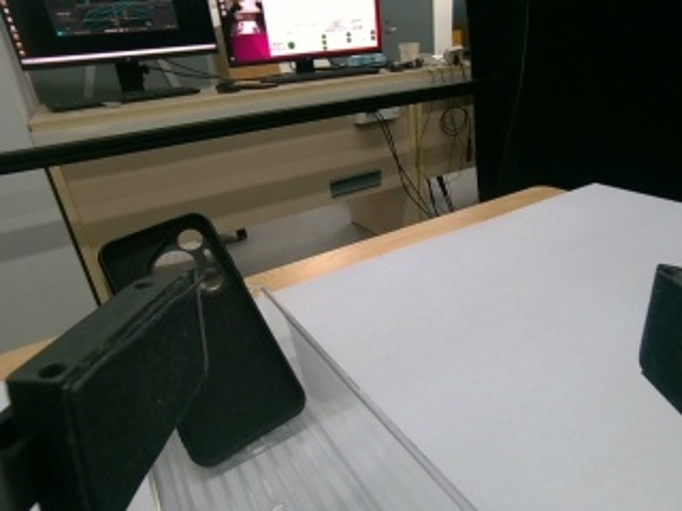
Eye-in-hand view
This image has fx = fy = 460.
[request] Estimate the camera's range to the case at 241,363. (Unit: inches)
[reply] 12.3 inches
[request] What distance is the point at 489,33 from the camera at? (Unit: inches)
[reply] 56.4 inches
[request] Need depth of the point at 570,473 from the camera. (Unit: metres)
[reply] 0.254 metres
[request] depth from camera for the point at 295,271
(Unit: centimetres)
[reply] 58.0 centimetres
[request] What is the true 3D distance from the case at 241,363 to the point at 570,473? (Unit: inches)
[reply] 8.3 inches
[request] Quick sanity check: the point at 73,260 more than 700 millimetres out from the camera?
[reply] yes
